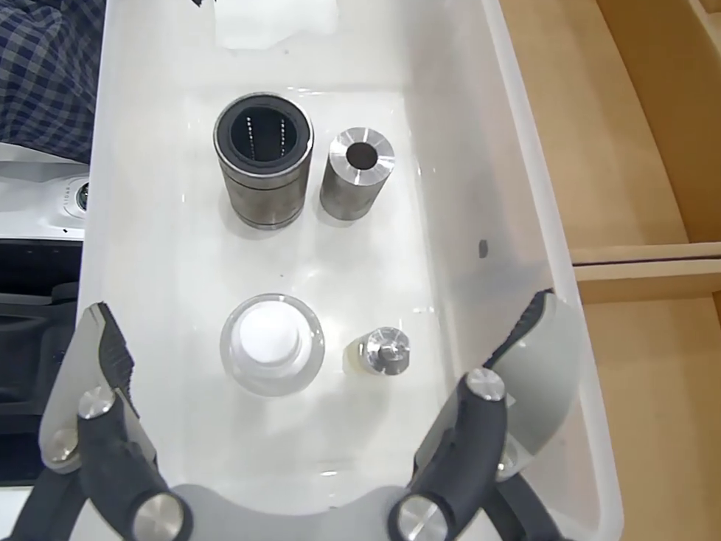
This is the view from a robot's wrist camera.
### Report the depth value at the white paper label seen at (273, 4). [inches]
Roughly 8.0 in.

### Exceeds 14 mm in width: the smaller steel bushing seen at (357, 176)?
Yes.

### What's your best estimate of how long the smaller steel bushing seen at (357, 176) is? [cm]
Roughly 6.0 cm.

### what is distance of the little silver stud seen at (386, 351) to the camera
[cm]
Roughly 17.7 cm.

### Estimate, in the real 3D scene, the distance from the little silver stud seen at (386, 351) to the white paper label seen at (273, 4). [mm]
Roughly 211 mm.

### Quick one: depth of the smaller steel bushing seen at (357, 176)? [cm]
Roughly 19.8 cm.

